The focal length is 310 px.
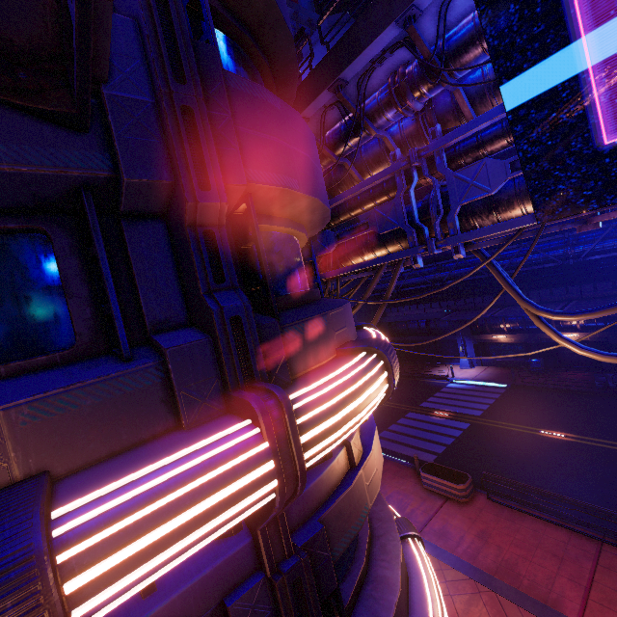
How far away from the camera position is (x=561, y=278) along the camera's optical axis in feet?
80.8

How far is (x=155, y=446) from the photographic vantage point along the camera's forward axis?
99.5 inches

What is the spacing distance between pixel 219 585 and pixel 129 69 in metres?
4.83

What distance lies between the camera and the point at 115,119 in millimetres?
2654

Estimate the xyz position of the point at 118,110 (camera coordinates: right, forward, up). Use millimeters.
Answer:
(-1650, 2674, 1717)

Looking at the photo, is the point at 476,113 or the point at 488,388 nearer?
the point at 476,113

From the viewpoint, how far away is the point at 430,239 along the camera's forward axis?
738 centimetres

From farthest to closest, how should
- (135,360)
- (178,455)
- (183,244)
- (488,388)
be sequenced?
(488,388) > (183,244) > (135,360) > (178,455)

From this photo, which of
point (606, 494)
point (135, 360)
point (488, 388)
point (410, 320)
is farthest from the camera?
point (410, 320)

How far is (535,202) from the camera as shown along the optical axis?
5.63 m

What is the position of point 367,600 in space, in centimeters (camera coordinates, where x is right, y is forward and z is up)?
(93, 484, -458)

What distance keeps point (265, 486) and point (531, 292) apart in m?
29.6

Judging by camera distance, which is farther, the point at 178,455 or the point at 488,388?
the point at 488,388

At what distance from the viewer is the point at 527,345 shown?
1053 inches

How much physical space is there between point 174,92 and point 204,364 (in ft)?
8.25

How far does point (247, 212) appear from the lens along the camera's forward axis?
13.6ft

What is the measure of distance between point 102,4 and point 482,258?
7.69 metres

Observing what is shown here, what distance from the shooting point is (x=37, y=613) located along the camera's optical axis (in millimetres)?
1509

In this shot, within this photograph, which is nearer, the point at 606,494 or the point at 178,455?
the point at 178,455

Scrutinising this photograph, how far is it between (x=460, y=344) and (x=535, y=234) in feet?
86.5

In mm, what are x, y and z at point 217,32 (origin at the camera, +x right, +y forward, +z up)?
(-1339, 4535, 4060)

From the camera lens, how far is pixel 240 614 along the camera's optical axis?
2900mm

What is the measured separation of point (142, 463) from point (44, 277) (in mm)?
2026
